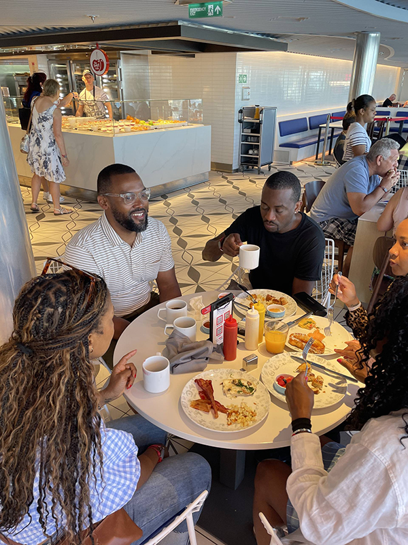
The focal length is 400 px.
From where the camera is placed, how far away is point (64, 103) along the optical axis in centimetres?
573

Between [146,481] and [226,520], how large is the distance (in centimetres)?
64

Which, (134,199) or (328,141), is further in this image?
(328,141)

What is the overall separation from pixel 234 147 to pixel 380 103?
1256 centimetres

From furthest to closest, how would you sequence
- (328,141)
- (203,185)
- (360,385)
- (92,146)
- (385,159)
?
(328,141) > (203,185) > (92,146) > (385,159) > (360,385)

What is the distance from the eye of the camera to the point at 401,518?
842 millimetres

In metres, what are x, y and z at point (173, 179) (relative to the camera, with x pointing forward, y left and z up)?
(6.95, 0.54, 1.63)

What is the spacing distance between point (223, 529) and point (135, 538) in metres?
0.73

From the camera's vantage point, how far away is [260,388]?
1.42 metres

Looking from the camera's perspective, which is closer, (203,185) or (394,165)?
(394,165)

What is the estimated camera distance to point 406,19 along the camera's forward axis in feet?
19.9

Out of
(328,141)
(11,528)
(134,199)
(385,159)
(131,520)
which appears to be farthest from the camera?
(328,141)

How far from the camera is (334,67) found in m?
13.7

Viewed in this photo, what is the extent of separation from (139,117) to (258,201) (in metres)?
2.37

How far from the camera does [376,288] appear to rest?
281 centimetres

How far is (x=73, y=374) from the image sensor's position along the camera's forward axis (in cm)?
97

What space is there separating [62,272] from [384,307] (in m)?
0.90

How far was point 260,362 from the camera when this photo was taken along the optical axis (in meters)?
1.60

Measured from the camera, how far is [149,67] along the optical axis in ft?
31.9

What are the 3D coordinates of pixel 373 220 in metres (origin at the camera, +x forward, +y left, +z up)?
(3.28, -1.40, 0.43)

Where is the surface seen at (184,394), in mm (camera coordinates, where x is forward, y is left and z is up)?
(1388, 68, -428)

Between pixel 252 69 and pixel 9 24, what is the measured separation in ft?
15.8

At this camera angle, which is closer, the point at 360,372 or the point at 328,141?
the point at 360,372
